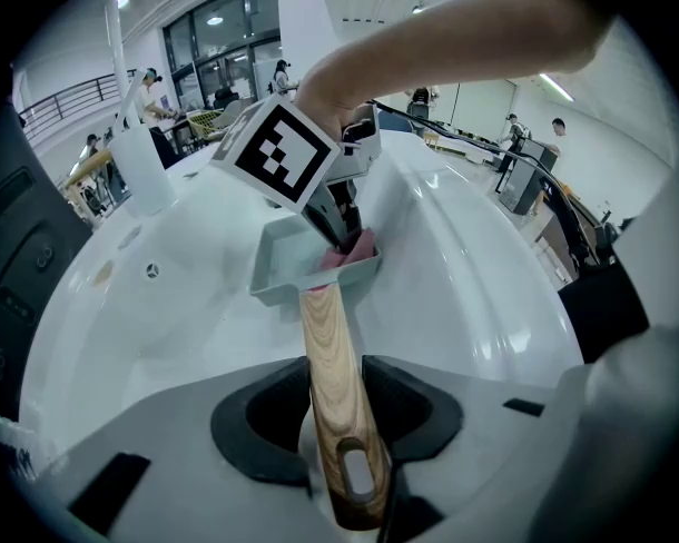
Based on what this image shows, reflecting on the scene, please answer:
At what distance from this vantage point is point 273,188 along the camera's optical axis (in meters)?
0.109

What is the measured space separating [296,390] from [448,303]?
109mm

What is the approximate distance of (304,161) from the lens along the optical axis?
110mm

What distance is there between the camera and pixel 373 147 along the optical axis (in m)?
0.163

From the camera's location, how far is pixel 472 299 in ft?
0.283

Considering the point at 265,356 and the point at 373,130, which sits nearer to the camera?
the point at 373,130

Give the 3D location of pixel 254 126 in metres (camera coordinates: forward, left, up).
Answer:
(0.082, 0.055, 0.096)

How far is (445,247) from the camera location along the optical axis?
11.2 cm

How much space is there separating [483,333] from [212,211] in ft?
1.157

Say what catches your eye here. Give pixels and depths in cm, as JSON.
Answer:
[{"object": "scrubber", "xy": [352, 249], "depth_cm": 21.4}, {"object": "handle", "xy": [333, 369], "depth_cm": 9.4}]

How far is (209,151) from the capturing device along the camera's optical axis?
0.905ft

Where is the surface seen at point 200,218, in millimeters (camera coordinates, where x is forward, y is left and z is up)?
(206, 211, 82)

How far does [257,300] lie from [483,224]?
29.1 centimetres

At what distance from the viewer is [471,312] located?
0.278 feet

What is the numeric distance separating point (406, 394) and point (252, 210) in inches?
15.45

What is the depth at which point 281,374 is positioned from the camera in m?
0.070

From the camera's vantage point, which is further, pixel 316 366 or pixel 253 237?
pixel 253 237

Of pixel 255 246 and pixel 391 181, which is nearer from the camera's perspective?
pixel 391 181
